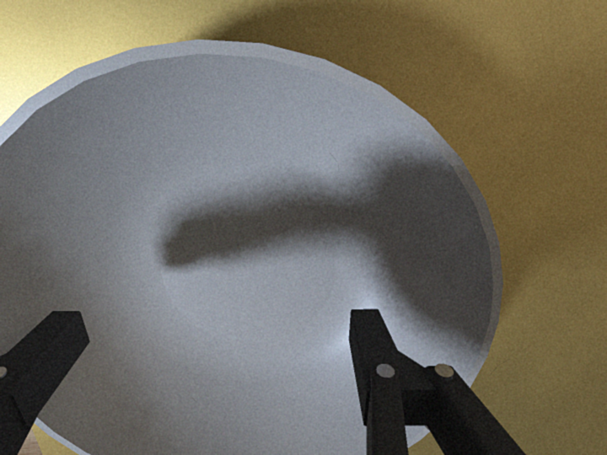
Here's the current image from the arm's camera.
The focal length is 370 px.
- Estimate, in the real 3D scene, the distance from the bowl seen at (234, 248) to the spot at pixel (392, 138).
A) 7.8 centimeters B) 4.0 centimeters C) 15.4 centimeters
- A)
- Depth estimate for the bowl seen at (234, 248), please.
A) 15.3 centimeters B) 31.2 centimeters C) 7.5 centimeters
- A)
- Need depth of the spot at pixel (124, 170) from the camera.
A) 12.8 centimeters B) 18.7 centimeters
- A)
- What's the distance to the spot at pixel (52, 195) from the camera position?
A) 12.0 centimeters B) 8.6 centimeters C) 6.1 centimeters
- A)
